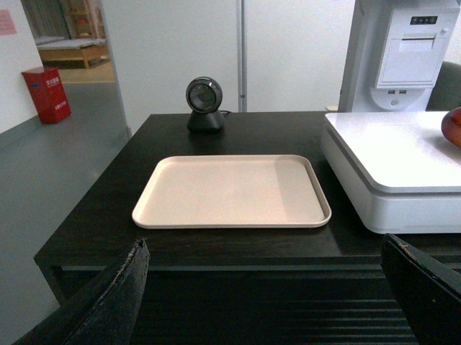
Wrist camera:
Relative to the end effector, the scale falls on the right.
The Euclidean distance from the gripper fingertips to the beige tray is 425 mm.
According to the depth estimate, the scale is 356 mm from the camera.
